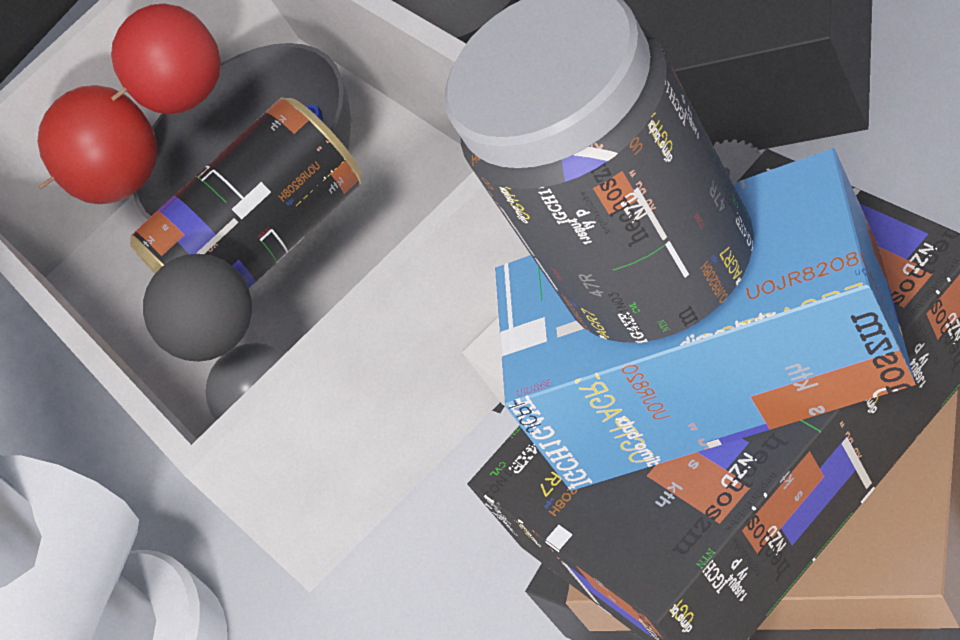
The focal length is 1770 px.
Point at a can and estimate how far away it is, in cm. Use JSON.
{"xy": [255, 195], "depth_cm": 96.0}
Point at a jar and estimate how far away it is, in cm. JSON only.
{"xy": [600, 166], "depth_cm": 56.3}
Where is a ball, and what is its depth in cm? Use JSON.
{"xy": [197, 307], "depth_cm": 90.2}
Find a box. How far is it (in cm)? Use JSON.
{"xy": [725, 365], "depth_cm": 63.9}
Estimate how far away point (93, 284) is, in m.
1.151
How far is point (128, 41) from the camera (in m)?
1.034
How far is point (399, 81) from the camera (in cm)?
107.0
